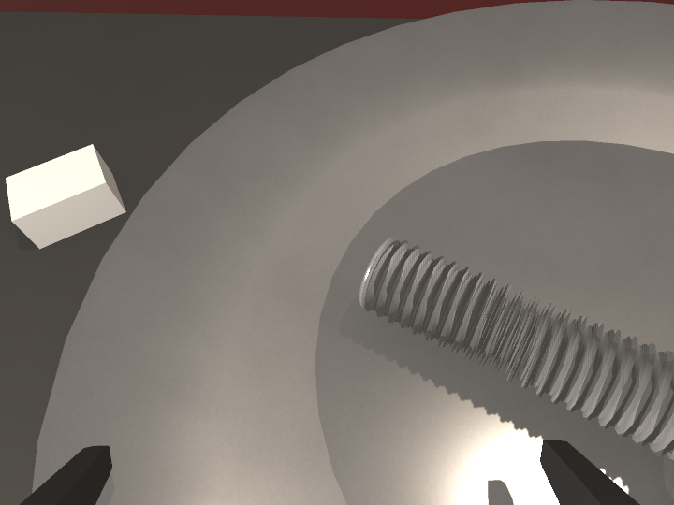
<question>Can you measure the bolt at column 540, row 344 to the plate at column 290, row 226, in metres? Digits only.</question>
<answer>0.076</answer>
<question>distance camera pixel column 556, row 419
In metres, please. Digits only.</question>
<answer>0.107</answer>
<question>Which is nearer in depth, the block at column 64, row 196 or the bolt at column 540, row 344?</question>
<answer>bolt</answer>
<question>What is the depth value of the plate at column 290, row 226, in metres? Digits only.</question>
<answer>0.141</answer>
<question>Am I right that pixel column 326, row 224 is closer to the camera than pixel column 207, row 119, or not?</question>
<answer>Yes.</answer>
<question>Give me the depth of pixel column 265, row 301. In metres, please. Digits only.</question>
<answer>0.127</answer>
<question>what is distance of pixel column 188, row 390 to the camera
In metres, please. Digits only.</question>
<answer>0.109</answer>
<question>Say the depth of pixel column 88, row 29. In metres, please. Digits only.</question>
<answer>0.246</answer>
